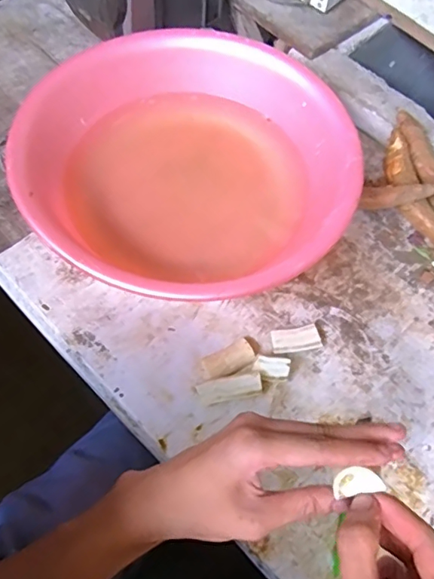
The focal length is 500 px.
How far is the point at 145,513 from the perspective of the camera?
1.063ft

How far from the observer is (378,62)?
3.293 ft

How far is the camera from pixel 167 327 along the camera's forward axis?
60.9cm

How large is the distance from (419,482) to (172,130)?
54.4cm

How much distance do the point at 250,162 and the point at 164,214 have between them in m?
0.145

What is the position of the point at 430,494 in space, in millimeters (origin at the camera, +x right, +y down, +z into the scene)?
(228, 218, 543)

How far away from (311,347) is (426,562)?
33.8cm

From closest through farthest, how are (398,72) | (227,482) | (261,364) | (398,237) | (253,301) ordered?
(227,482) < (261,364) < (253,301) < (398,237) < (398,72)

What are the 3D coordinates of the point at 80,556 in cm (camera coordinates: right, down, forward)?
(-8.8, 17.2, 33.0)

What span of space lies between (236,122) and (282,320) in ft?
0.982

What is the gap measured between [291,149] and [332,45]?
0.271 meters

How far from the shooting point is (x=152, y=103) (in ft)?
2.366

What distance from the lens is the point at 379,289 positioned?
0.658 metres

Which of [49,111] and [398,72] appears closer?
[49,111]

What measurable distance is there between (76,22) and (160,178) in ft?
1.313

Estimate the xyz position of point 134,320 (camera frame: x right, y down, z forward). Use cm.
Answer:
(-10.0, 3.7, 61.3)

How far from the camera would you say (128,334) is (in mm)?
603

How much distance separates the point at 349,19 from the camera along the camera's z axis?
879 mm

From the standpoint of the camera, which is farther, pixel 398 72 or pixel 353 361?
pixel 398 72

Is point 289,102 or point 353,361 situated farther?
point 289,102

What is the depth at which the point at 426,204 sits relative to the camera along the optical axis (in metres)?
0.704

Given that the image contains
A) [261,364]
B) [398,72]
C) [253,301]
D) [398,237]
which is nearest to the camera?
[261,364]

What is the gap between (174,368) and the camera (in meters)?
0.584
